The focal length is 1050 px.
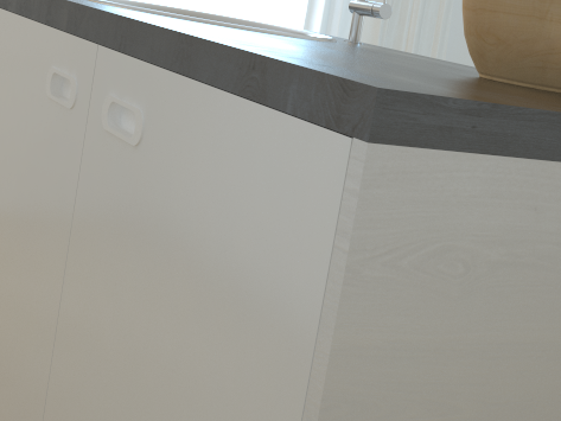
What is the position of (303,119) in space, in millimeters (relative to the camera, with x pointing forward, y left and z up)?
(831, -18, 73)

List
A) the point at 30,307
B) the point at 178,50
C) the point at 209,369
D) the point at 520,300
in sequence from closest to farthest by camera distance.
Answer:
1. the point at 520,300
2. the point at 209,369
3. the point at 178,50
4. the point at 30,307

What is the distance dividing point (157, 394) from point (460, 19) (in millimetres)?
4186

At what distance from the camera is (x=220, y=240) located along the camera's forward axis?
94 cm

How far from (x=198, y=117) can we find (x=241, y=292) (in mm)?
188

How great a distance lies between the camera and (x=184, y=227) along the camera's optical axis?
1.01 metres

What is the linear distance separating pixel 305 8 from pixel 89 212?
3.55m

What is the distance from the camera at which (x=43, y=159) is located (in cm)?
141

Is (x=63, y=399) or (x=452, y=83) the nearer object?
(x=452, y=83)

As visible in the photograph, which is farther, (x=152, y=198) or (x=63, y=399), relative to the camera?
(x=63, y=399)

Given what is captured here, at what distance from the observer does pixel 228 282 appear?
921 mm

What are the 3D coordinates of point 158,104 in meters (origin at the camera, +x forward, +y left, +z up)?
(1.08, 0.13, 0.11)

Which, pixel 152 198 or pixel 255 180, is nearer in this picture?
pixel 255 180

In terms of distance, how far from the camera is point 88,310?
48.2 inches

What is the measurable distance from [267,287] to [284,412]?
3.9 inches

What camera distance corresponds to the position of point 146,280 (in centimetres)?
108

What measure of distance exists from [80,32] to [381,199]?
675mm

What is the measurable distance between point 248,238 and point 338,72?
17 centimetres

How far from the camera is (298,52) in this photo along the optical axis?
104 centimetres

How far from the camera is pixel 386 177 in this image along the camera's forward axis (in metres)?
0.76

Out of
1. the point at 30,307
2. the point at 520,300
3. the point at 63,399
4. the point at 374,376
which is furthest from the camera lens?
the point at 30,307

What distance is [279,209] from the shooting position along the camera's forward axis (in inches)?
33.4

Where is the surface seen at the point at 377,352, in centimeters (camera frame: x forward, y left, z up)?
(79, -7, -11)
